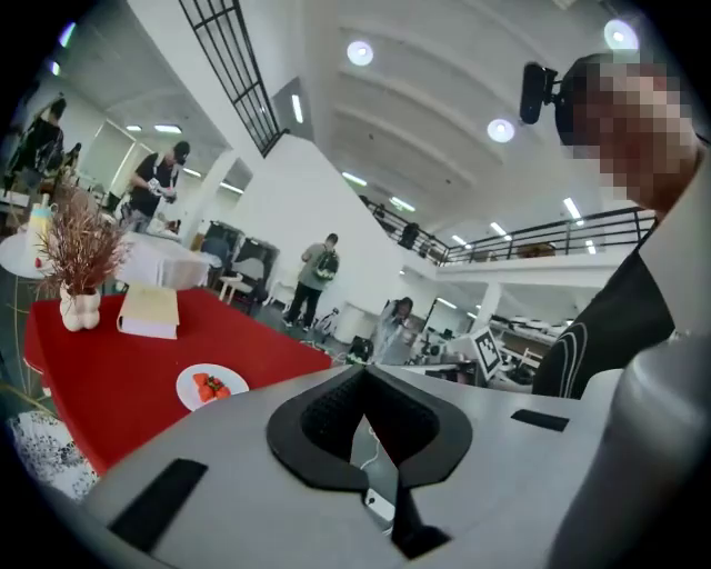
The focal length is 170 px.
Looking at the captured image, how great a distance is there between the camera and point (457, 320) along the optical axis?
591.6 centimetres

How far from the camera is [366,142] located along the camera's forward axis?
4.844 meters

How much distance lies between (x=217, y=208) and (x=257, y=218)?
295.3 centimetres

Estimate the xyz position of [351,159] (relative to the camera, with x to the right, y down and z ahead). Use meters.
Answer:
(-0.309, -4.994, 5.838)

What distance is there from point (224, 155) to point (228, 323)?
3508mm

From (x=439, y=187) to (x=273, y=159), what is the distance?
5.354m

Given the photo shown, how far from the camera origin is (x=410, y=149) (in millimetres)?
4394

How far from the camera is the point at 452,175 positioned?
4.496 metres

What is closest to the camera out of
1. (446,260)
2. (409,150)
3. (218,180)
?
(218,180)

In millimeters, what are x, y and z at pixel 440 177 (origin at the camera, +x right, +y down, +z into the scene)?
(2767, -3637, 4842)

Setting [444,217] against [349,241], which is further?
[444,217]

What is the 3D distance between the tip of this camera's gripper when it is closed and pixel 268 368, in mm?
456

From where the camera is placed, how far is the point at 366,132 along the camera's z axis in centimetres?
443.8

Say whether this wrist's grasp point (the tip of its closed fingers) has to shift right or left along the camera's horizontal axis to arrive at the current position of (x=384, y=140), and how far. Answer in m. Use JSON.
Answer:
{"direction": "right", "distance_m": 0.830}

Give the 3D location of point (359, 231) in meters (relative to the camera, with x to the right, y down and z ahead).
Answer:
(0.002, -1.062, 3.337)

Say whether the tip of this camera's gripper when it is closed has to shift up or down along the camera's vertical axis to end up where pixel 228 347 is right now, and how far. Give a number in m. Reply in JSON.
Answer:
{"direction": "down", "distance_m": 0.134}

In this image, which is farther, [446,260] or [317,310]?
[446,260]

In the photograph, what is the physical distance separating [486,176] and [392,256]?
13.468 ft

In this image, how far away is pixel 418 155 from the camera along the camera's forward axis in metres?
4.468

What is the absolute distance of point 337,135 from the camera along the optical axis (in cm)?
488.4

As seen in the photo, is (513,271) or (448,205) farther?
(448,205)

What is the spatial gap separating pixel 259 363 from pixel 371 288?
297.8 centimetres

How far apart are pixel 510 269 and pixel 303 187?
4622 millimetres

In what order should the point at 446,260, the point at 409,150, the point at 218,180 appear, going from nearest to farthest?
1. the point at 218,180
2. the point at 409,150
3. the point at 446,260

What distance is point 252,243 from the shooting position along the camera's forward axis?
240.3 cm

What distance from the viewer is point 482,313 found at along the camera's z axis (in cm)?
301.5

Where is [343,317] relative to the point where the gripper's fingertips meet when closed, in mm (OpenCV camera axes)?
(-293, 570, 2943)
